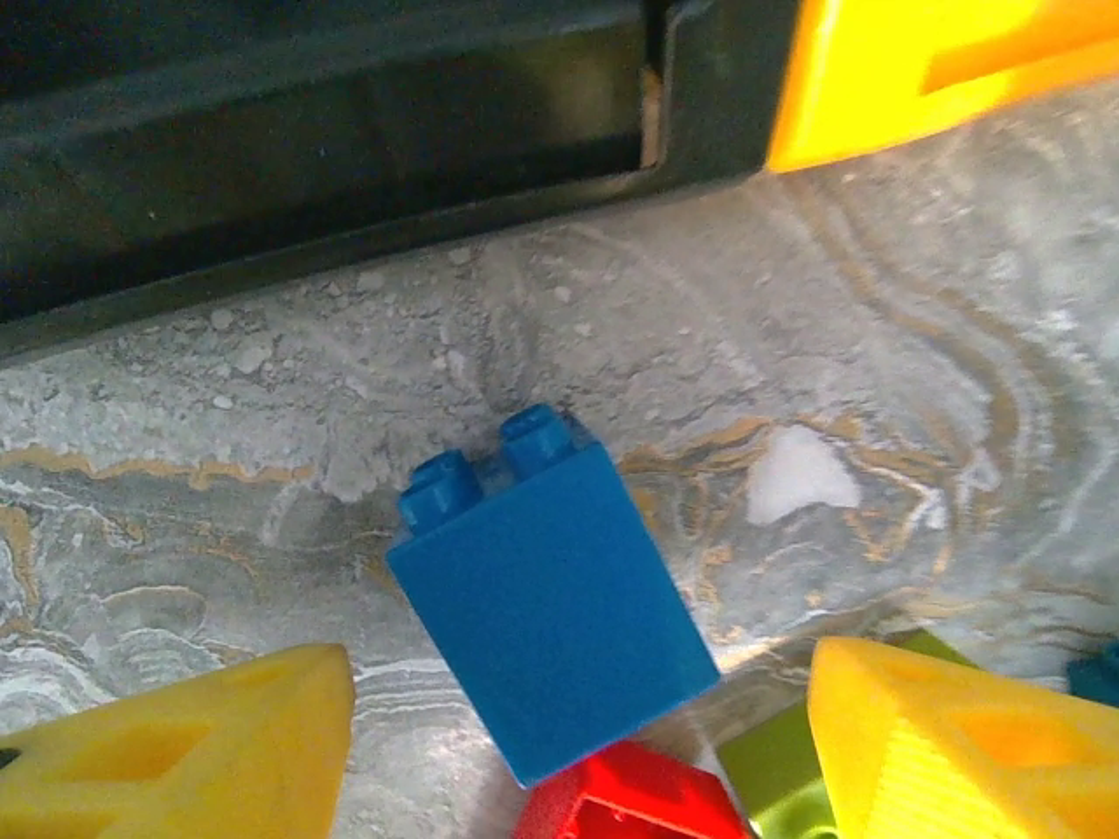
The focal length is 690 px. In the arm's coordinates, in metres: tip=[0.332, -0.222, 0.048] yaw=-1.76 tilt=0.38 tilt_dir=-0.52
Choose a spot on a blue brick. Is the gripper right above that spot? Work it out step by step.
Blue brick: pixel (551, 586)
Going straight down, the gripper lands at: (577, 678)
Gap right in the picture ≈ -0.004 m
Gap up in the picture ≈ 0.014 m
Picture right, in the arm's axes = (cos(yaw), sin(yaw)) = (cos(-1.76), sin(-1.76)) = (-0.188, -0.982)
Picture up, in the arm's axes = (-sin(yaw), cos(yaw)) = (0.982, -0.188)
Move = gap right · picture right + gap up · picture up = -0.004 · (-0.188, -0.982) + 0.014 · (0.982, -0.188) = (0.014, 0.001) m
Goal = tip + move = (0.332, -0.222) + (0.014, 0.001) = (0.346, -0.221) m
Length of the move = √(0.014² + 0.001²) = 0.014 m
Lined up (within 0.02 m)? 0.014 < 0.02, so yes
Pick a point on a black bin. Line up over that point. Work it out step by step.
Black bin: pixel (333, 147)
Going straight down, the gripper lands at: (577, 678)
Gap right in the picture ≈ -0.028 m
Gap up in the picture ≈ 0.066 m
Picture right, in the arm's axes = (cos(yaw), sin(yaw)) = (cos(-1.76), sin(-1.76)) = (-0.188, -0.982)
Picture up, in the arm's axes = (-sin(yaw), cos(yaw)) = (0.982, -0.188)
Move = gap right · picture right + gap up · picture up = -0.028 · (-0.188, -0.982) + 0.066 · (0.982, -0.188) = (0.070, 0.015) m
Goal = tip + move = (0.332, -0.222) + (0.070, 0.015) = (0.402, -0.207) m
Length of the move = √(0.070² + 0.015²) = 0.072 m
Already lined up (within 0.02 m)? 0.072 ≥ 0.02, so no
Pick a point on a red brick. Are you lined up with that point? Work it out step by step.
Red brick: pixel (630, 808)
Going straight down, the gripper lands at: (577, 678)
Gap right in the picture ≈ 0.009 m
Gap up in the picture ≈ -0.025 m
Picture right, in the arm's axes = (cos(yaw), sin(yaw)) = (cos(-1.76), sin(-1.76)) = (-0.188, -0.982)
Picture up, in the arm's axes = (-sin(yaw), cos(yaw)) = (0.982, -0.188)
Move = gap right · picture right + gap up · picture up = 0.009 · (-0.188, -0.982) + (-0.025) · (0.982, -0.188) = (-0.026, -0.004) m
Goal = tip + move = (0.332, -0.222) + (-0.026, -0.004) = (0.306, -0.226) m
Length of the move = √((-0.026)² + (-0.004)²) = 0.026 m
Lined up (within 0.02 m)? 0.026 ≥ 0.02, so no
